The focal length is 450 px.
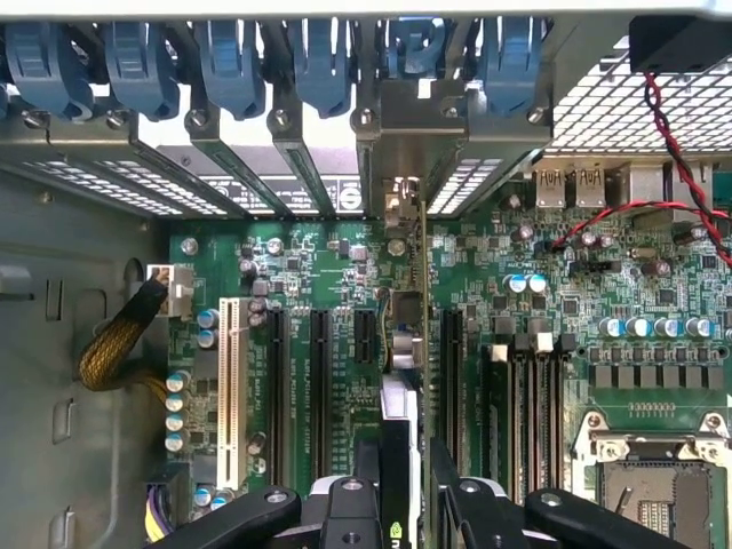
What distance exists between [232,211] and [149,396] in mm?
96

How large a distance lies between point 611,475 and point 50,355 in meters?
0.238

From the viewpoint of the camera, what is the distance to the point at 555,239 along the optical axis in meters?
0.216

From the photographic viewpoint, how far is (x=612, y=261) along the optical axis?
0.212m

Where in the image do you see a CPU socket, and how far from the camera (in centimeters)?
(663, 492), 20.8 centimeters

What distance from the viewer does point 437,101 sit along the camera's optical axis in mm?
105

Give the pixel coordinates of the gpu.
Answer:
[397, 400]

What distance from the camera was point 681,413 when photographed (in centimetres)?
21.1

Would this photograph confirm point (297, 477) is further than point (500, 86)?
Yes

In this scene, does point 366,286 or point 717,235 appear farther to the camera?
point 366,286

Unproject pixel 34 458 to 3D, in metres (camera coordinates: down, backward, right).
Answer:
(0.057, -0.143, -0.106)

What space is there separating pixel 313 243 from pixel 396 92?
0.394 feet

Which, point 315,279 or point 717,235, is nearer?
point 717,235

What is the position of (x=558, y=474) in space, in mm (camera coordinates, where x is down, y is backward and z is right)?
(91, -209, 91)

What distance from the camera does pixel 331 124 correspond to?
111 mm

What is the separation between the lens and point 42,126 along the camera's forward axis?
10.9 cm

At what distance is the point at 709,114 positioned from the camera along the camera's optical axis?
0.465 feet

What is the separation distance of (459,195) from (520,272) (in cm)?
6.8

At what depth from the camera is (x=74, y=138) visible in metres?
0.110
